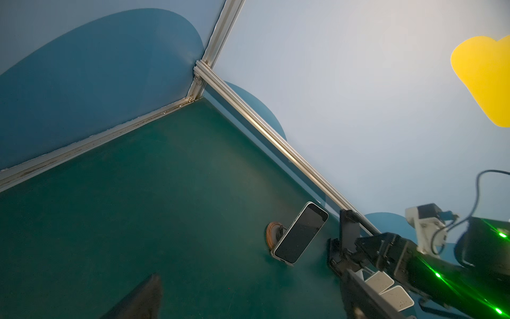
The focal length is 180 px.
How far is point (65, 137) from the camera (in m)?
0.29
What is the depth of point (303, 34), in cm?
46.3
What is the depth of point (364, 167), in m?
0.59
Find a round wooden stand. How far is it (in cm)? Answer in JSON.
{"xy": [271, 234], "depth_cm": 43.7}
